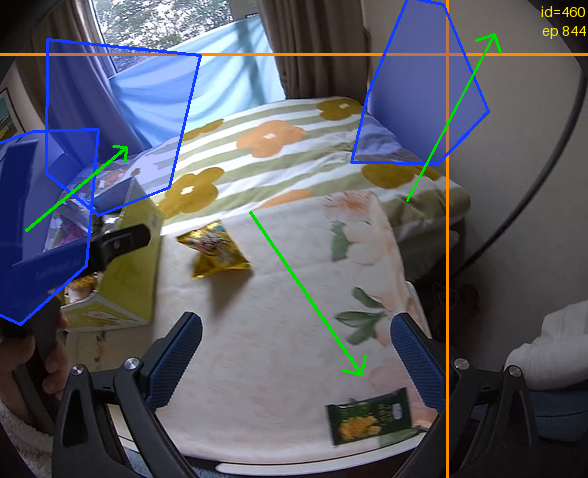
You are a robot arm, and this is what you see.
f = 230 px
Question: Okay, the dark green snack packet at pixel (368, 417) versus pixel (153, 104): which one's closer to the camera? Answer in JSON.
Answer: {"answer": "dark green snack packet at pixel (368, 417)"}

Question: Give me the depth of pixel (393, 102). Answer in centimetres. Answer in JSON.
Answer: {"answer_cm": 82.0}

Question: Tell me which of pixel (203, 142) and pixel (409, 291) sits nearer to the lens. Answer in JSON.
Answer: {"answer": "pixel (409, 291)"}

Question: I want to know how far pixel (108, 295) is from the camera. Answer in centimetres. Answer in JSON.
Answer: {"answer_cm": 21.6}

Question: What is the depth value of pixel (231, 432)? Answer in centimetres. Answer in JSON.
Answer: {"answer_cm": 19.9}

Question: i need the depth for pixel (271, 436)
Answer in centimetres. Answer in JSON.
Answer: {"answer_cm": 19.2}

